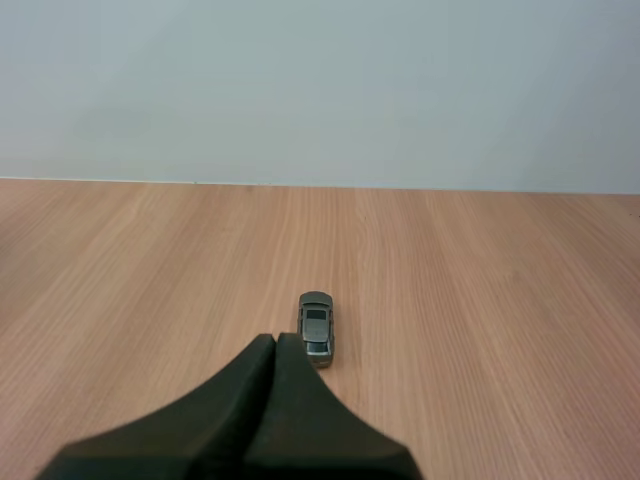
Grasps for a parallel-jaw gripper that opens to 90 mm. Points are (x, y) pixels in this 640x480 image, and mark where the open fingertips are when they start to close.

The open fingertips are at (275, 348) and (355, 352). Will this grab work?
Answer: Yes

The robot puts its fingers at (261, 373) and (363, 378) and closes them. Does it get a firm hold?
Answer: No

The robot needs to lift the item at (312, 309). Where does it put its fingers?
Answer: [[283, 329], [348, 332]]

